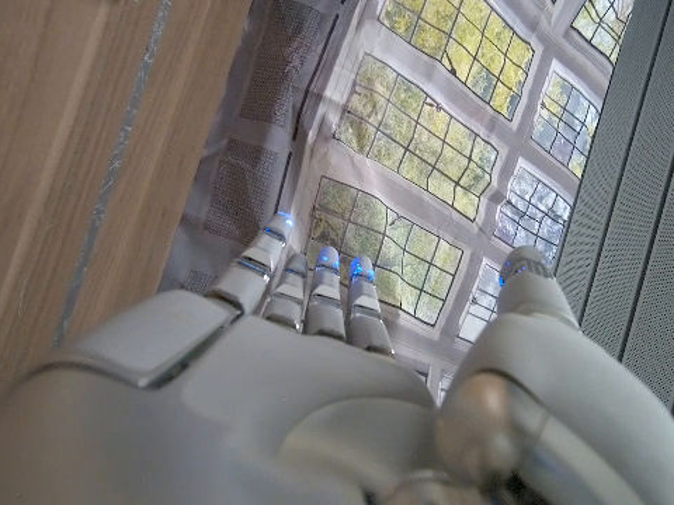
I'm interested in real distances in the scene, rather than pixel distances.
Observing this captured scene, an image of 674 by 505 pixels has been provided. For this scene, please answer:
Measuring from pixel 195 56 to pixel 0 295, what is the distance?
332 millimetres

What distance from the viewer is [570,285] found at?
140.0cm

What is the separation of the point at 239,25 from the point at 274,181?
25.1 cm

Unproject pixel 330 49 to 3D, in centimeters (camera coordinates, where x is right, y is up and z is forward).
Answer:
(-0.9, 33.1, 56.7)

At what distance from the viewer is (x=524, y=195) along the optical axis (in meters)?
0.695

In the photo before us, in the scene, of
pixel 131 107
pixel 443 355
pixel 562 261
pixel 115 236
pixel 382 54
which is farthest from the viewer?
pixel 562 261

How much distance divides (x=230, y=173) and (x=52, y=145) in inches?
13.27

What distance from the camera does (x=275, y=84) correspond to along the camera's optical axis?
1.849ft

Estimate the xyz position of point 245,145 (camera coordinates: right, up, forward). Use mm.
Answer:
(-160, 175, 572)

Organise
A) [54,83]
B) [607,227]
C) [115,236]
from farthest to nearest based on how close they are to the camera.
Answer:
[607,227] → [115,236] → [54,83]

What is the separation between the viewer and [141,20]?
299 millimetres

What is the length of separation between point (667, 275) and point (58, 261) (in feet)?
5.437

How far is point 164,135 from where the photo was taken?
415mm

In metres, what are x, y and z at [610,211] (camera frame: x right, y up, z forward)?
(1.253, 0.175, 1.346)

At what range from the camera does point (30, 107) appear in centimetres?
21.7

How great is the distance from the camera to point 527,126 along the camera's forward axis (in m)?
0.681

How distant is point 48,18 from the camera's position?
211 mm

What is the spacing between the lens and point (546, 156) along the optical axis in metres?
0.702

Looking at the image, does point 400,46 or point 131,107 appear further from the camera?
point 400,46

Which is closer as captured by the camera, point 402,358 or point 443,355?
point 402,358

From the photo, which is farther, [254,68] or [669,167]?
[669,167]

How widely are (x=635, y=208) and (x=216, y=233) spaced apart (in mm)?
1641

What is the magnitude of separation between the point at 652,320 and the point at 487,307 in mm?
912
